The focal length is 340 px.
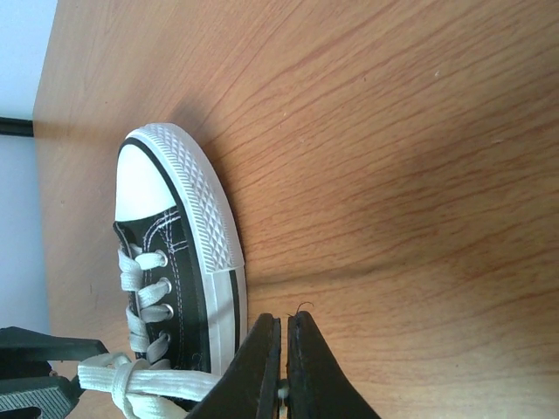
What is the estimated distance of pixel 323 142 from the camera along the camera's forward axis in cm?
13.8

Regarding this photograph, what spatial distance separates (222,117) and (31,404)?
0.556 ft

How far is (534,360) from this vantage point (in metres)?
0.088

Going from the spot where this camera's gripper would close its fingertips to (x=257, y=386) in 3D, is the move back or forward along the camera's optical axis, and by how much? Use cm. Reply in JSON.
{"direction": "back", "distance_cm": 3.9}

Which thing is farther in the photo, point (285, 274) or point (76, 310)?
point (76, 310)

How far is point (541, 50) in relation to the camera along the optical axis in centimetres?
8.5

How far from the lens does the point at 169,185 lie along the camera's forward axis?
173 mm

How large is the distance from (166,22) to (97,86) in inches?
6.95

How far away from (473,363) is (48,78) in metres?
0.728

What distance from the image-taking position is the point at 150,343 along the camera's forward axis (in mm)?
175

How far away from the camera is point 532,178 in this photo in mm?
87

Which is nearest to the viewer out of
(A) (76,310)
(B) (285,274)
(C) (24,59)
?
(B) (285,274)

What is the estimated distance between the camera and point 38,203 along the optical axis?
73.6 centimetres

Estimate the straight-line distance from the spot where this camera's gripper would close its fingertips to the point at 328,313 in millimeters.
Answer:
48

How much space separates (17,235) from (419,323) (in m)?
0.835

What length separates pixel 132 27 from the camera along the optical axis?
289mm

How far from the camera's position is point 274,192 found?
161 millimetres

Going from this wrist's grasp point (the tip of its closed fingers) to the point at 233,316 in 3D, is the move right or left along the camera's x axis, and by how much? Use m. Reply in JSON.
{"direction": "left", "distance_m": 0.024}

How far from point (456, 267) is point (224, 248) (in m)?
0.105

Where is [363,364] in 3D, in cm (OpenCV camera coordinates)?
(3.1, 5.8, 12.7)

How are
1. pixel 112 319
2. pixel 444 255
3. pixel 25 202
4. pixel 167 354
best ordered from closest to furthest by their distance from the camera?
pixel 444 255, pixel 167 354, pixel 112 319, pixel 25 202

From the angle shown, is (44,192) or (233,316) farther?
(44,192)

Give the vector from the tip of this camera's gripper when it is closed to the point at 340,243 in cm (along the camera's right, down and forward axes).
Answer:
(2.2, -2.0, 3.8)

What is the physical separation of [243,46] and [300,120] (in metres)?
0.060

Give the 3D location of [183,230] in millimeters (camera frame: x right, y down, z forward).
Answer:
(-47, 11, 168)

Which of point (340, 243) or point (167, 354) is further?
point (167, 354)

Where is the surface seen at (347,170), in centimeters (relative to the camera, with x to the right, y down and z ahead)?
(2.6, -1.5, 13.0)
